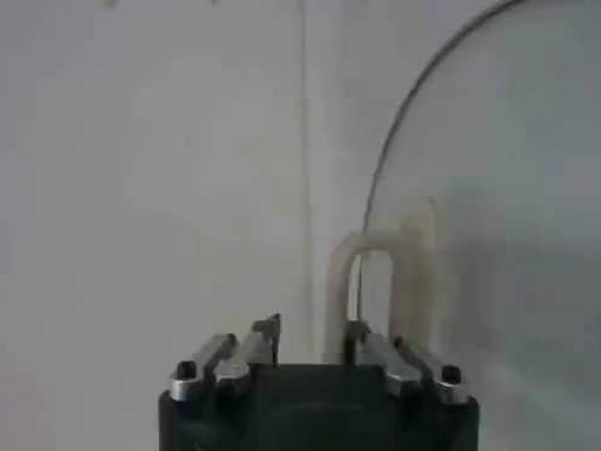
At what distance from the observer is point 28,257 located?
0.52m

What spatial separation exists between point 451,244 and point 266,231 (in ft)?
1.15

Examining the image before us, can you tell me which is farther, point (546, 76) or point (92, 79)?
point (92, 79)

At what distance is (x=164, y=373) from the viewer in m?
0.55

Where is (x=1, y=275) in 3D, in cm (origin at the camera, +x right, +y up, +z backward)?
(-39.2, -6.5, -51.3)

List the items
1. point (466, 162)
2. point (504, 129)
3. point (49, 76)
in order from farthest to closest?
point (49, 76) > point (466, 162) > point (504, 129)

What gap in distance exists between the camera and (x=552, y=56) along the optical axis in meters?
0.16

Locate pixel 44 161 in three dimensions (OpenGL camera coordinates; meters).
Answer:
(-0.335, 0.084, -0.515)

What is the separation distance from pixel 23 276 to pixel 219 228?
0.26 metres

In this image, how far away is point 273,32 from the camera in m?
0.55

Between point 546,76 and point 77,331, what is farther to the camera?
point 77,331

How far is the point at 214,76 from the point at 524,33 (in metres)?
0.44

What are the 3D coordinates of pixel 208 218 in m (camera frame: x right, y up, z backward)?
(-0.126, 0.009, -0.551)

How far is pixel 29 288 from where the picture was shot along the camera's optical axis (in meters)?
0.52

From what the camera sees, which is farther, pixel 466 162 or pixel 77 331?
pixel 77 331

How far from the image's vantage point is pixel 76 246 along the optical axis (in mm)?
526

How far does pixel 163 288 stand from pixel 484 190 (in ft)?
1.48

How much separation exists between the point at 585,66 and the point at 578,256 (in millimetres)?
71

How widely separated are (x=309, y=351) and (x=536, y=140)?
470mm

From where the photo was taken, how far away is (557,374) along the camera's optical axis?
0.560ft

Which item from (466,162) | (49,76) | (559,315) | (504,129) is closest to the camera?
(559,315)

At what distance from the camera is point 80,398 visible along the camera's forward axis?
53.6 centimetres

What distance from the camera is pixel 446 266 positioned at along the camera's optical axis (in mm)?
243
